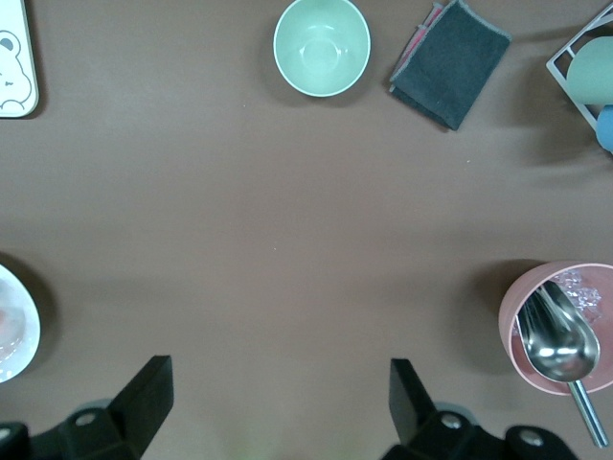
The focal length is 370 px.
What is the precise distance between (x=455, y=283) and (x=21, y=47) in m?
0.71

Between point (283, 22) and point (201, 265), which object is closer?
point (283, 22)

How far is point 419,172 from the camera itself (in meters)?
0.54

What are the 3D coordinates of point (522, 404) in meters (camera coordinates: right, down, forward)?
(0.366, 0.298, 0.630)

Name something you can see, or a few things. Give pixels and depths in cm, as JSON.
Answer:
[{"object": "metal scoop", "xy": [560, 336], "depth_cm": 51.4}]

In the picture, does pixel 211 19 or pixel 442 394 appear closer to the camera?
pixel 211 19

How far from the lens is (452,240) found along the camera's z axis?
56.7cm

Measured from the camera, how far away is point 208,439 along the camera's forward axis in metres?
0.64

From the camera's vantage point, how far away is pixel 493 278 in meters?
0.58

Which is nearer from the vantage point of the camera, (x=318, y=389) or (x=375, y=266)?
(x=375, y=266)

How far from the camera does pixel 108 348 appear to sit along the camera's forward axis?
23.74 inches

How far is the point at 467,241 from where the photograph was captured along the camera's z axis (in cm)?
56.7

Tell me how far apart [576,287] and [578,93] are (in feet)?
0.91

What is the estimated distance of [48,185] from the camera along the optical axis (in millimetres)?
545

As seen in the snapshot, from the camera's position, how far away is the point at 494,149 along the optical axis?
53.8 cm

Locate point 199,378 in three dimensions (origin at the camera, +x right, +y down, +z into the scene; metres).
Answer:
(-0.182, 0.245, 0.616)

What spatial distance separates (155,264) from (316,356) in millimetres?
297

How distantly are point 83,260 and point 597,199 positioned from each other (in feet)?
2.60
